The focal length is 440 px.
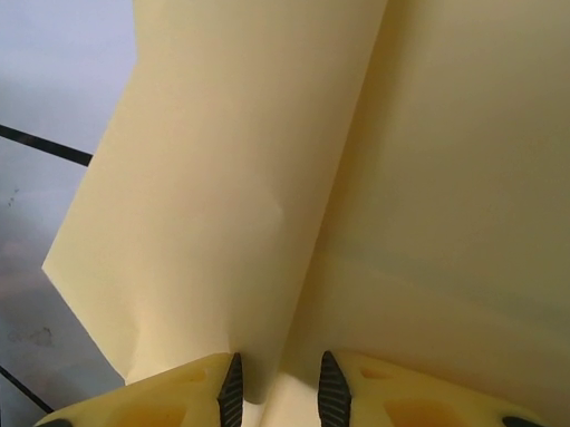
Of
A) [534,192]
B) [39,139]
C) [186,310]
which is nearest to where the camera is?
[534,192]

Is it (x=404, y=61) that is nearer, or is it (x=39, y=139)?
(x=404, y=61)

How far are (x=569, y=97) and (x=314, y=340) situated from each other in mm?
64

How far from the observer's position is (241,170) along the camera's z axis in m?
0.089

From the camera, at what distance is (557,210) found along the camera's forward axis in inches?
2.64

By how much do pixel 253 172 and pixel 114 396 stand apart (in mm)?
47

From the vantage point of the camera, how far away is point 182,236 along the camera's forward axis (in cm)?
9.9

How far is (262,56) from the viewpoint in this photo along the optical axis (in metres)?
0.082

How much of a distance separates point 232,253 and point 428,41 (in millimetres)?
55

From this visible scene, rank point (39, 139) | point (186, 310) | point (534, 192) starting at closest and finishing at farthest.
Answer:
point (534, 192) → point (186, 310) → point (39, 139)

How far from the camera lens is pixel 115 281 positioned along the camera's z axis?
11.3 centimetres

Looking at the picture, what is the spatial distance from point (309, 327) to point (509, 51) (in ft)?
0.206

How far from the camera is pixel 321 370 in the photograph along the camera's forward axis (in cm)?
9.3

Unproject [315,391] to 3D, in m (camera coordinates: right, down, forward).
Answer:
(0.007, 0.039, 0.097)

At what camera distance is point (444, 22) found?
7.0 centimetres

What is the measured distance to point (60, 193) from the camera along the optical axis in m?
0.134

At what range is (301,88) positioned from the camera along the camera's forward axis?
8.0 centimetres

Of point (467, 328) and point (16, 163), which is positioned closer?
point (467, 328)

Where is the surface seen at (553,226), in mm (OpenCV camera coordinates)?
(41, 2, 68)

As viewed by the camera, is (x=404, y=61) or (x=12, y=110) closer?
(x=404, y=61)

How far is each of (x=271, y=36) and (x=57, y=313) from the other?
4.75 inches

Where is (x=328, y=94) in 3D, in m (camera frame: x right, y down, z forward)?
(0.008, -0.021, 0.078)

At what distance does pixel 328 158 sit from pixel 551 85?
3.6cm
